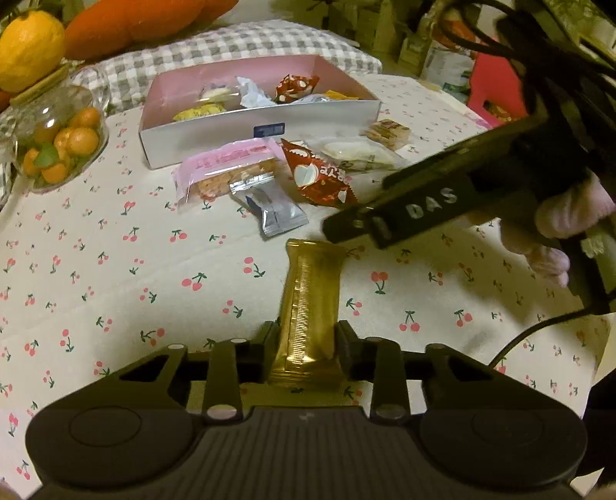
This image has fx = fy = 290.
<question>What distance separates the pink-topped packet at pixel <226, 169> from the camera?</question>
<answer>Maybe 216 mm.</answer>
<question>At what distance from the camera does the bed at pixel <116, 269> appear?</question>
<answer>Roughly 182 mm.</answer>
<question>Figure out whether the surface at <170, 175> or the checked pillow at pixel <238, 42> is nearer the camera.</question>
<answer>Closer: the surface at <170, 175></answer>
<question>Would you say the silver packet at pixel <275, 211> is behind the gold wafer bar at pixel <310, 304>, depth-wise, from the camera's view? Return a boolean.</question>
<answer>true</answer>
